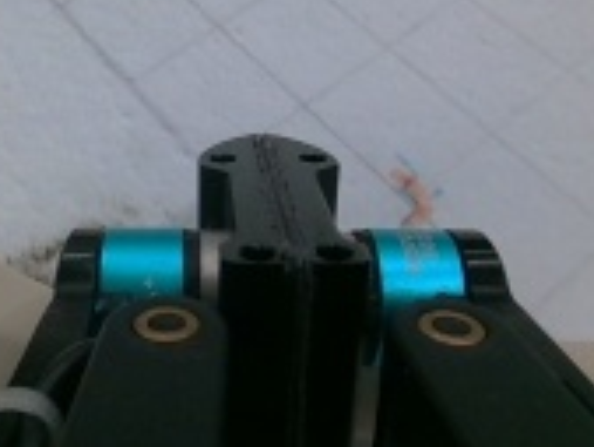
Query: Give me the direct distance from the spot at (93, 248) to the spot at (353, 392). (in mm) Answer in a sentence.
Result: My estimate is 30 mm.
Query: Estimate the true distance between the spot at (93, 82) and the spot at (47, 223). (in mm) Tell me briefly.
Result: roughly 29 mm
Query: Please compare the spot at (47, 223) and the spot at (514, 427) and say which is nearer to the camera. Answer in a sentence.
Result: It's the spot at (514, 427).
